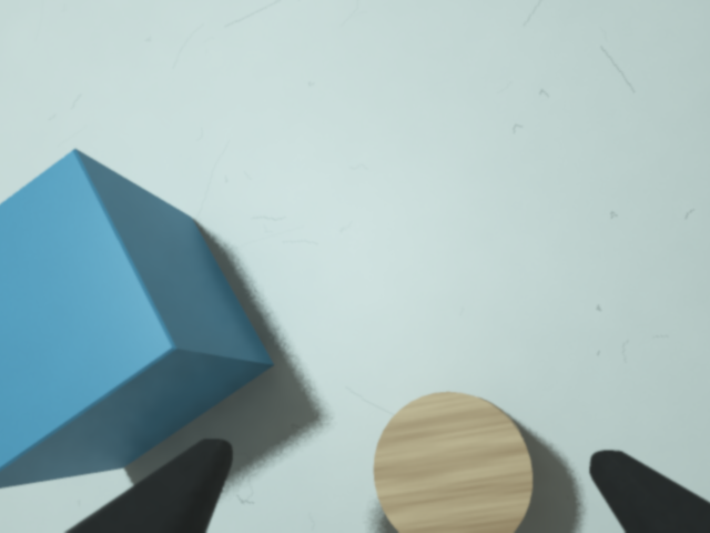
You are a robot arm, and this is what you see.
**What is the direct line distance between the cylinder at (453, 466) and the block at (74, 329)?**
8.3 cm

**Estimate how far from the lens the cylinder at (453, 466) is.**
12.4 cm

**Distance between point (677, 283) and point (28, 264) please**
15.1 cm

